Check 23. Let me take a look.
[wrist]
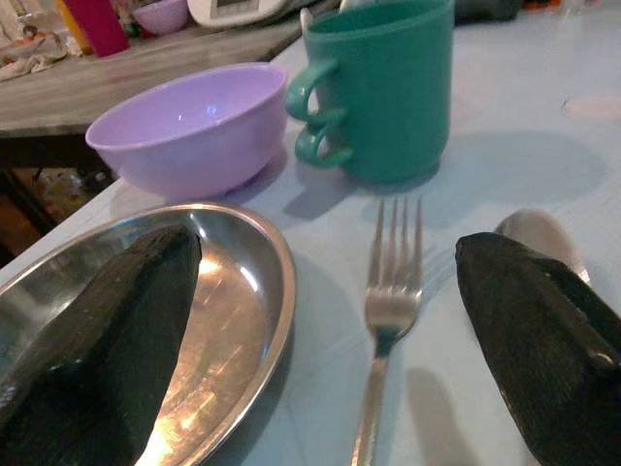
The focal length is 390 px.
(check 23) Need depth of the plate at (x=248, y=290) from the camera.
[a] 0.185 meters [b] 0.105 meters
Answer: [a]
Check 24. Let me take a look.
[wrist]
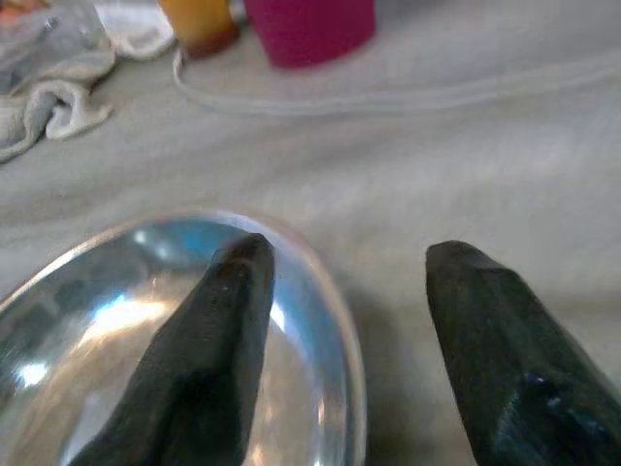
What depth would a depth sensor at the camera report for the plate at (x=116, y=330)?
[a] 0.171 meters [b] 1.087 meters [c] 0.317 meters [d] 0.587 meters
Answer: [a]
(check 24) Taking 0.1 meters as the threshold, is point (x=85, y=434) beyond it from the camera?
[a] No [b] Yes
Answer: [b]
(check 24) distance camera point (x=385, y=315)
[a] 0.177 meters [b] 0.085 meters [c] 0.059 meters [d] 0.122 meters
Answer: [d]
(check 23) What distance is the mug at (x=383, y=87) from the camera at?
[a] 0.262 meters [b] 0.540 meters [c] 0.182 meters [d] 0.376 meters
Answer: [c]
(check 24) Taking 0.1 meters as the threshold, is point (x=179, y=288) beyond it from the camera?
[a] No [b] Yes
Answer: [b]
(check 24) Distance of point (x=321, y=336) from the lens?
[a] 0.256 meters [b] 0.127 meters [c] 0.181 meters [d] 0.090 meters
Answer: [b]
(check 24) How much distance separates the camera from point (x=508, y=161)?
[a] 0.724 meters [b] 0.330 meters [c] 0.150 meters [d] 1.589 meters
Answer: [c]
